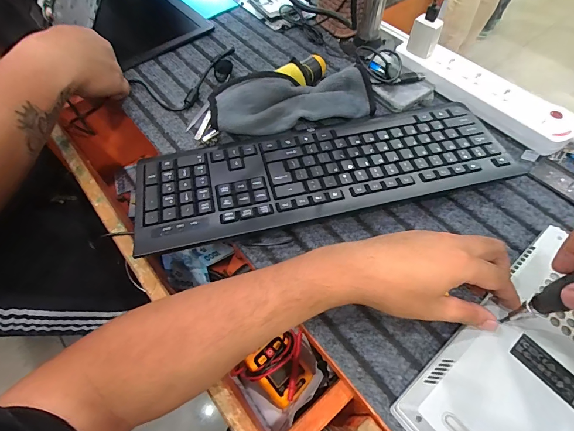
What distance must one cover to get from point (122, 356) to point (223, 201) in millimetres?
177

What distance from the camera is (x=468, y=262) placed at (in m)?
0.245

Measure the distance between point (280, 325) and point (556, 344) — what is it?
23.8 centimetres

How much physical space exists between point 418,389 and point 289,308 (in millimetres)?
130

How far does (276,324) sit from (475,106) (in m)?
0.409

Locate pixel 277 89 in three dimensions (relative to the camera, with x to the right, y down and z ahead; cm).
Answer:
(-1.2, -16.7, 43.0)

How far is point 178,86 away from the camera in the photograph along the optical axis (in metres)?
0.504

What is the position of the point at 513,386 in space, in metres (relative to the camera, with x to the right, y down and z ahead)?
(0.184, 0.138, 0.264)

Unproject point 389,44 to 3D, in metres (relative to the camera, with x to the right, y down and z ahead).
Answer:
(0.176, -0.294, 0.557)

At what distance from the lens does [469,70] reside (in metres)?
0.465

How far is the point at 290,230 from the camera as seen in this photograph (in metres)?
0.369

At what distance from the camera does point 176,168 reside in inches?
15.27

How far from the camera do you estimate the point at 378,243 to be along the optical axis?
275 millimetres

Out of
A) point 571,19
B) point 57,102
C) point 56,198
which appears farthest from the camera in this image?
point 571,19

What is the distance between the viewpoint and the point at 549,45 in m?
1.984

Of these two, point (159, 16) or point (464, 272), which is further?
point (159, 16)

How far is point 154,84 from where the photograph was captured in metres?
0.505

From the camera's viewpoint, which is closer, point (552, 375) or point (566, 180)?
point (552, 375)

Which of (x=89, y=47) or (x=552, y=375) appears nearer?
(x=552, y=375)

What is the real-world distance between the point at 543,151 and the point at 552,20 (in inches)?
86.94

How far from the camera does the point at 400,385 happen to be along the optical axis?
0.940 feet

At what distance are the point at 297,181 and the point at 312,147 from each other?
5.9 cm

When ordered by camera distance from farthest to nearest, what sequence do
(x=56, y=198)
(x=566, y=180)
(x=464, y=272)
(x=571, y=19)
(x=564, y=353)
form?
(x=571, y=19), (x=56, y=198), (x=566, y=180), (x=564, y=353), (x=464, y=272)
